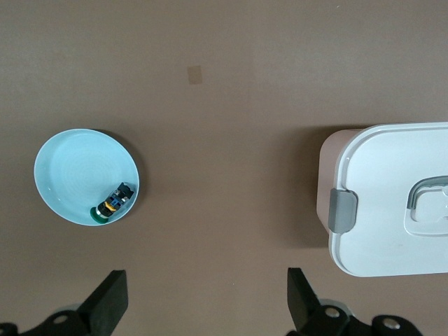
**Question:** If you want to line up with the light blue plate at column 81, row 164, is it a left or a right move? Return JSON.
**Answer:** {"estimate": "left"}

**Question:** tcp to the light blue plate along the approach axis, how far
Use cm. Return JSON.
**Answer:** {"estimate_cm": 34.2}

